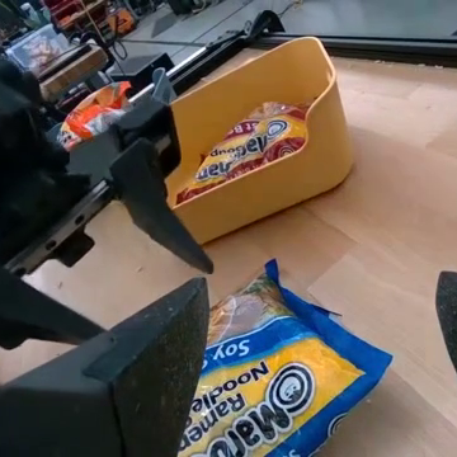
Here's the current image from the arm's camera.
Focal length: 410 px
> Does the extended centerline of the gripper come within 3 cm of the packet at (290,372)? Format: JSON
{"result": false}
